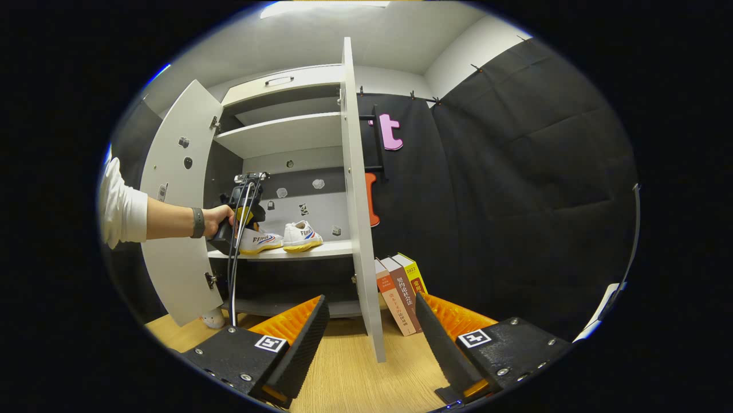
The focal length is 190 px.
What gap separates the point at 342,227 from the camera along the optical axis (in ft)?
2.414

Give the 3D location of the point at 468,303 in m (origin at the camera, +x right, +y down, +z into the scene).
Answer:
(0.579, 0.601, 0.811)

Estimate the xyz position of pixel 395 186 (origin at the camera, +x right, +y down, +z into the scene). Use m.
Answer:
(0.150, -0.148, 0.945)

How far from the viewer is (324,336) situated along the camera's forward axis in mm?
439

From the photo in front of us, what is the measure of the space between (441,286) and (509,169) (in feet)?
2.582

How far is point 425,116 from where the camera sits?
106.7 centimetres

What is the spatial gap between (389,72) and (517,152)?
208.7 cm

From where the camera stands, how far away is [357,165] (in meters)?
0.215

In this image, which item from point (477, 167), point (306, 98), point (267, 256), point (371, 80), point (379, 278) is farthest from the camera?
point (371, 80)

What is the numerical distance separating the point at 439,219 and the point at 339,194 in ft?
1.847

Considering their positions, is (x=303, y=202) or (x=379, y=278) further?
(x=303, y=202)

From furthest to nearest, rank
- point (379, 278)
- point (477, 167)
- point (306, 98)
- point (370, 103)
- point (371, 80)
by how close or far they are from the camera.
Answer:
1. point (371, 80)
2. point (370, 103)
3. point (477, 167)
4. point (306, 98)
5. point (379, 278)

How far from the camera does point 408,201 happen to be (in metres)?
0.942

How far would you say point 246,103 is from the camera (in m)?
0.475

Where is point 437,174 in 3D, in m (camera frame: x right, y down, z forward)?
(0.408, -0.242, 0.986)

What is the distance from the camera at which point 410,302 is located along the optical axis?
448 millimetres

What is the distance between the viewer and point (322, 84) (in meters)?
0.493

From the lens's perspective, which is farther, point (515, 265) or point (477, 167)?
point (477, 167)

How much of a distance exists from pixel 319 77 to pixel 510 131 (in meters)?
0.880

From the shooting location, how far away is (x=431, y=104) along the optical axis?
1158 mm

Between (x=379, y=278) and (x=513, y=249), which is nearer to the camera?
(x=379, y=278)

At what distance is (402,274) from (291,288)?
17.41 inches

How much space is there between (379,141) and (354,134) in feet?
2.534
